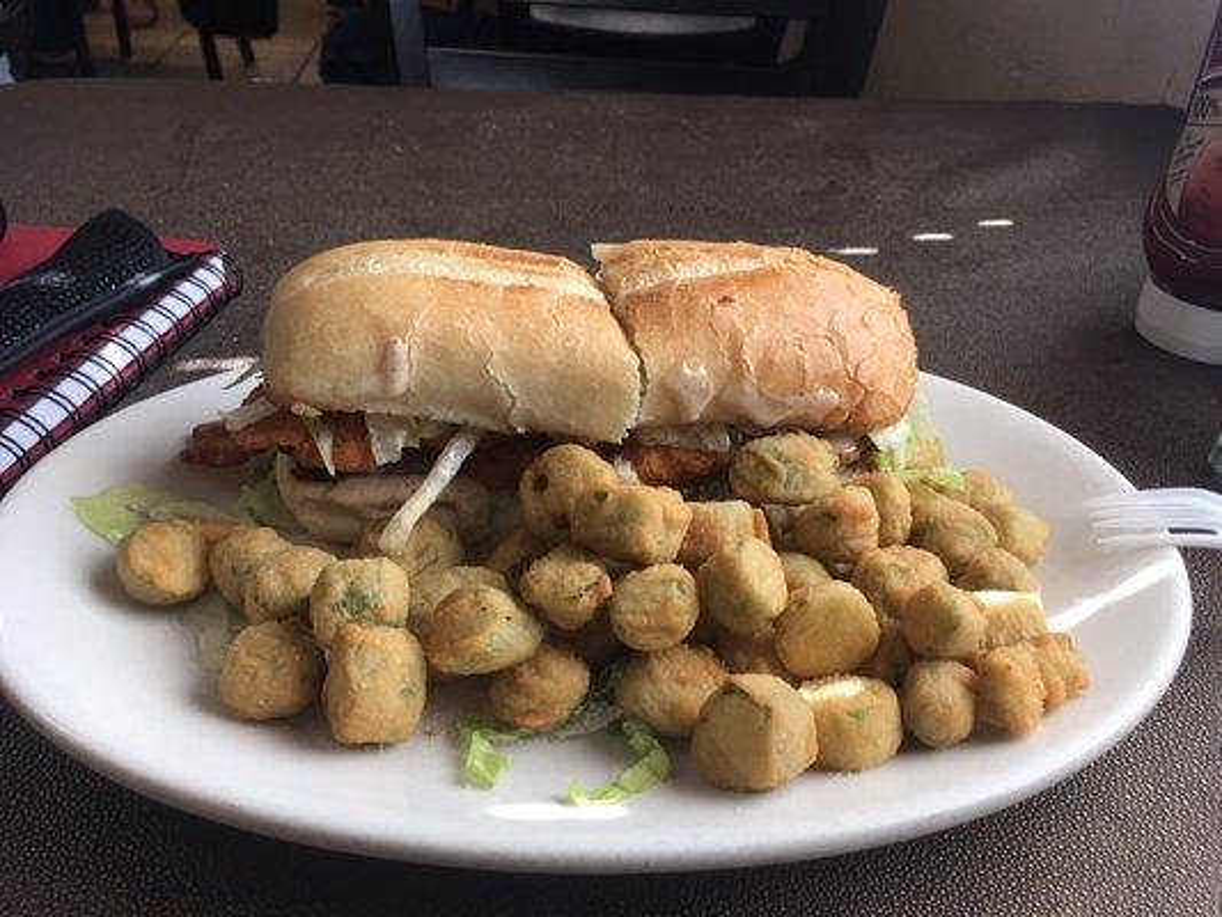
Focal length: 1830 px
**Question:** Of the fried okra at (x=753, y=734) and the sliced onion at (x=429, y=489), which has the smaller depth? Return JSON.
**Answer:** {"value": "fried okra"}

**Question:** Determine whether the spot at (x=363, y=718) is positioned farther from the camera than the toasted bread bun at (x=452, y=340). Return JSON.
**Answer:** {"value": false}

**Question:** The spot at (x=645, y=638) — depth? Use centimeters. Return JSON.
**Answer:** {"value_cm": 40.1}

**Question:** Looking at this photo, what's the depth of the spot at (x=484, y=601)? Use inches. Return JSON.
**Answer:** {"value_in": 15.8}

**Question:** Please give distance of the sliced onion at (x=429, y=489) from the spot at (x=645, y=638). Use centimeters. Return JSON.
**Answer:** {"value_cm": 8.4}

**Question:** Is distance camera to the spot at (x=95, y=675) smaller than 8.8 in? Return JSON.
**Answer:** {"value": false}

